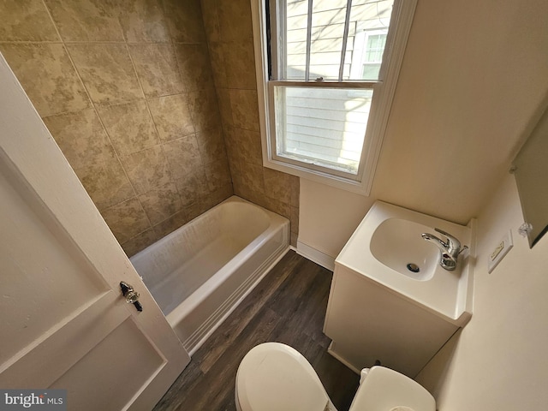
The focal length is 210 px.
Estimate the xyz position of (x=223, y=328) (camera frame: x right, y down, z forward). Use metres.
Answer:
(-0.35, 0.84, 1.42)

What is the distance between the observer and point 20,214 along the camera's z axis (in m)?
0.49

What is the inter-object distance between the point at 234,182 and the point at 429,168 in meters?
1.58

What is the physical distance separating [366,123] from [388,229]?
580 millimetres

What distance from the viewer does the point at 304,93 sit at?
50.0 inches

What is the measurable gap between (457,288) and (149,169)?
1806 millimetres

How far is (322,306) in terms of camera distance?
4.97 feet

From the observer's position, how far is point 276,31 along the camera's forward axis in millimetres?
1165

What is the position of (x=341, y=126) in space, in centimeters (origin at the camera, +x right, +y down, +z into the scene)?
(39, -46, 122)

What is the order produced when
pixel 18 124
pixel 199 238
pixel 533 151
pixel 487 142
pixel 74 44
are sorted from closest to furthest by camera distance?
pixel 18 124 < pixel 533 151 < pixel 487 142 < pixel 74 44 < pixel 199 238

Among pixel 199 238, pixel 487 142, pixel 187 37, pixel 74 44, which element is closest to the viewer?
pixel 487 142

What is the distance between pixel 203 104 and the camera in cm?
160

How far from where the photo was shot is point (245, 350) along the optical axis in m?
1.30

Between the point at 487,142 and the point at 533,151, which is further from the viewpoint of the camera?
the point at 487,142

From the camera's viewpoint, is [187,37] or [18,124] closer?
[18,124]

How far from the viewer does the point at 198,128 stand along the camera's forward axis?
5.37 ft

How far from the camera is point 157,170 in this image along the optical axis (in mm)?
1516

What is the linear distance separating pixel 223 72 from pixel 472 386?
6.29 ft

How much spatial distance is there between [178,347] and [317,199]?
1237 mm

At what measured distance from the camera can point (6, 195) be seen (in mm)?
465

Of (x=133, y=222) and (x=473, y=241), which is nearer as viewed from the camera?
(x=473, y=241)

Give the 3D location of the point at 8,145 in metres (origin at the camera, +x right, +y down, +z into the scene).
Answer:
(-0.56, -0.13, 0.44)

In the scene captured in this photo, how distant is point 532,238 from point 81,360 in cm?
138
